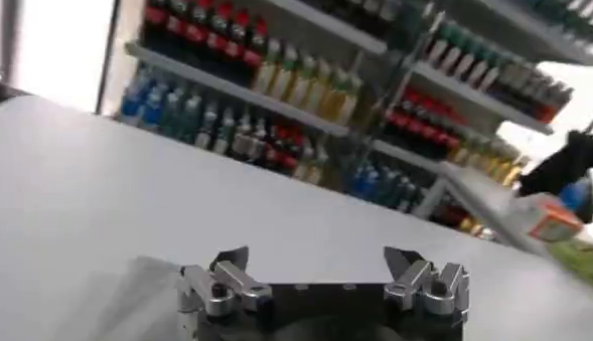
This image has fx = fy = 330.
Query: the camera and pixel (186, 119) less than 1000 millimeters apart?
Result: No
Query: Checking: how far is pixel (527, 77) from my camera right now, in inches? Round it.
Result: 57 inches
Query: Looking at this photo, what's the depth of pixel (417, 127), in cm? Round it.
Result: 146 centimeters
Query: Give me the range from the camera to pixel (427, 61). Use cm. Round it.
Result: 138 centimeters
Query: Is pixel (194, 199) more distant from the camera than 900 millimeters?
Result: No
